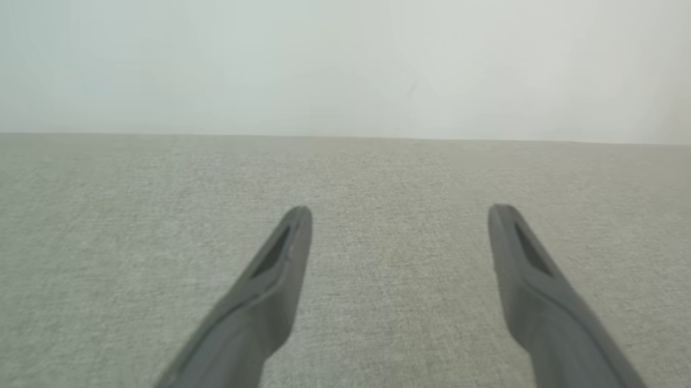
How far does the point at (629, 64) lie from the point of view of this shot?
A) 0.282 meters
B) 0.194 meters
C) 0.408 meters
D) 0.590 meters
D)
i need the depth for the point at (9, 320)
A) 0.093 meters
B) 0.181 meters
B)
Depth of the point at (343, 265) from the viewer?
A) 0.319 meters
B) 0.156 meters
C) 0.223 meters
C)
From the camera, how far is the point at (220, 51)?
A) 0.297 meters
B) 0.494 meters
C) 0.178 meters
B)
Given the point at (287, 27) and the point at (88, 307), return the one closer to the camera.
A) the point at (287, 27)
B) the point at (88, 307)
B)
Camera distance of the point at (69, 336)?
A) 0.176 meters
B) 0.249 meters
A)
